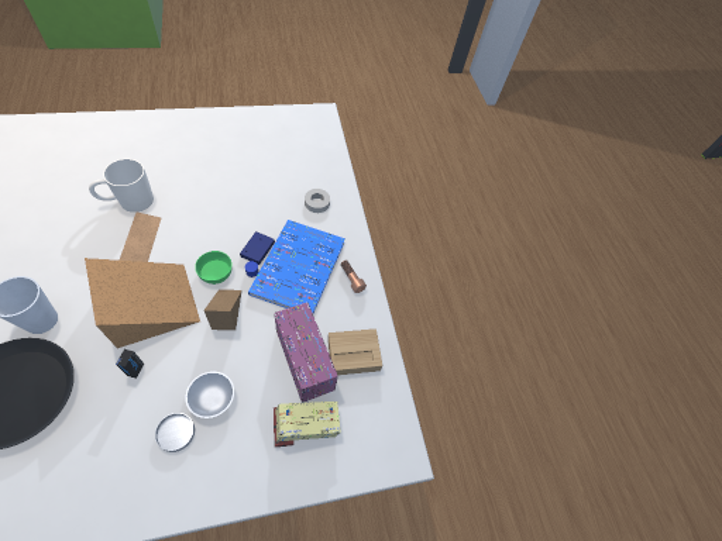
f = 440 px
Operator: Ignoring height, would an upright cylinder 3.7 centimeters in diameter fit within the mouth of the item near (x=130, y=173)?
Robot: Yes.
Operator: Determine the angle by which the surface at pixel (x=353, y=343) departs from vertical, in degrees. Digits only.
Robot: 90
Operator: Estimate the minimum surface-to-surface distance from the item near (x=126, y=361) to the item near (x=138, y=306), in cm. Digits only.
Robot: 3.8
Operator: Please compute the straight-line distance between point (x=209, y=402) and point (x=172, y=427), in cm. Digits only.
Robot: 7.1
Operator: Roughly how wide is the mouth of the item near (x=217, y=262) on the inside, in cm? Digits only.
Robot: 7.2
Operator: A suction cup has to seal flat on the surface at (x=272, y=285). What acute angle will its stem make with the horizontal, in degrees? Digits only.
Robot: 90
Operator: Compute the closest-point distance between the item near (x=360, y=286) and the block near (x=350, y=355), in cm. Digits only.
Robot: 9.6
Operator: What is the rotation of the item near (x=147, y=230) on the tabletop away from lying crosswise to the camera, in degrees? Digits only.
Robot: 90
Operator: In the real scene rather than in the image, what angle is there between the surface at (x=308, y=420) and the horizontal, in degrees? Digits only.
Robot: 12
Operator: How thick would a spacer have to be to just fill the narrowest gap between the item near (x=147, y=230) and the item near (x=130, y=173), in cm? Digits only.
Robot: 1.1
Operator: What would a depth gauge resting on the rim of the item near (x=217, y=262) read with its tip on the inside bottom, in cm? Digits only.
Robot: 2.6
